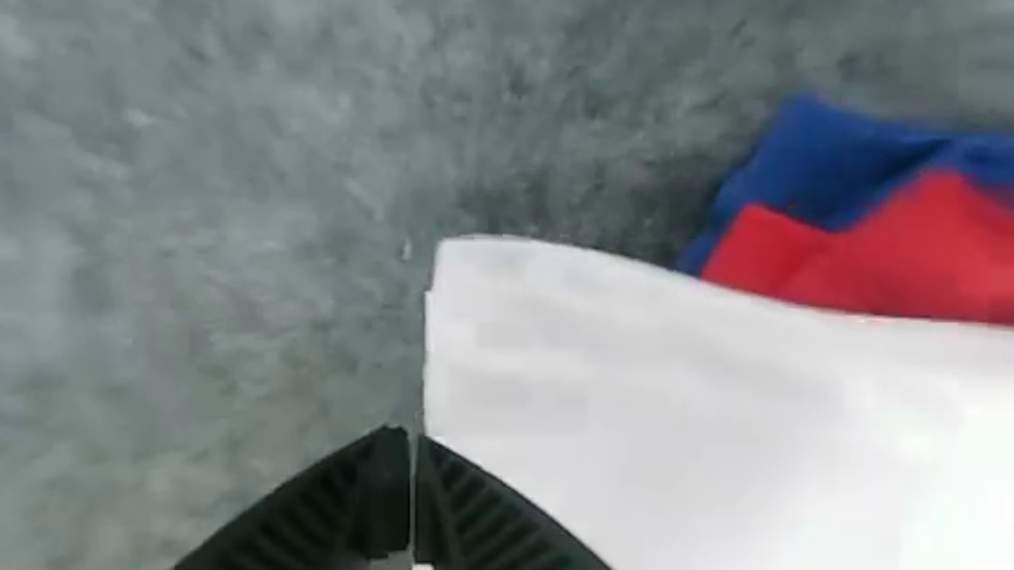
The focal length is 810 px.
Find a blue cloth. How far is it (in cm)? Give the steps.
Location: (827, 162)
Endpoints: (820, 103), (851, 223)
Size in pixels = √((851 - 820)² + (223 - 103)²) = 124 px
Actual size ≈ 2.5 cm
Distance from the camera = focal length · actual size / size in pixels = 810 · 2.5 / 124 = 16.3 cm
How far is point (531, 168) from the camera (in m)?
0.169
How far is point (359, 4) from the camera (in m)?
0.158
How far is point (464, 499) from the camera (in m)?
0.117
